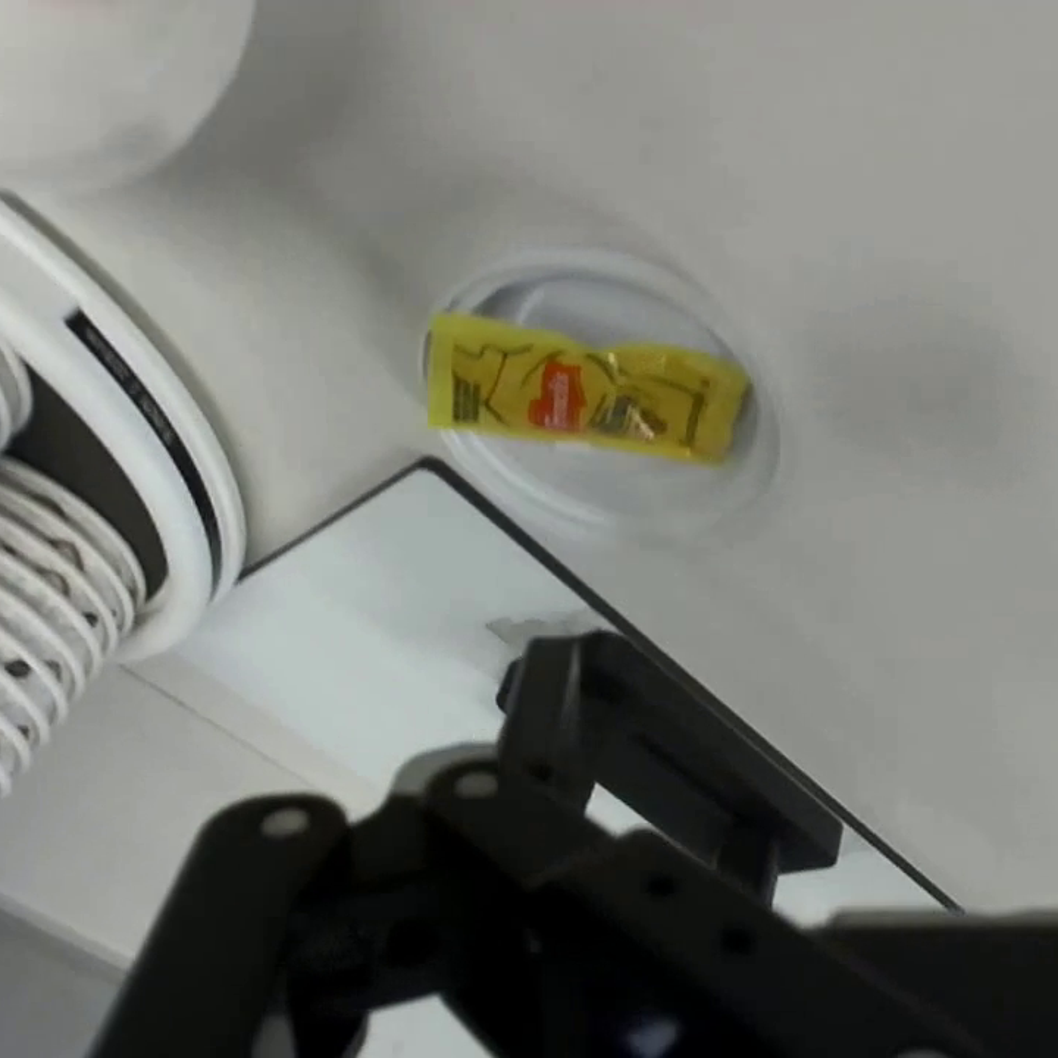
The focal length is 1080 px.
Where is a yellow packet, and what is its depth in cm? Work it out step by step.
Location: (634, 398)
Edges: (429, 368), (741, 409)
Size in the image = sqrt((741 - 429)^2 + (409 - 368)^2) = 315 px
Actual size ≈ 6.7 cm
Distance from the camera = focal length * actual size / size in the image = 1080 * 6.7 / 315 = 23.0 cm
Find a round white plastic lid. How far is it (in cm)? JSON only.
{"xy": [600, 494], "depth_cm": 30.6}
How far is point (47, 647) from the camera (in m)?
0.33
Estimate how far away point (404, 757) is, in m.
0.48
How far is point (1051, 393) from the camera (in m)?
0.24
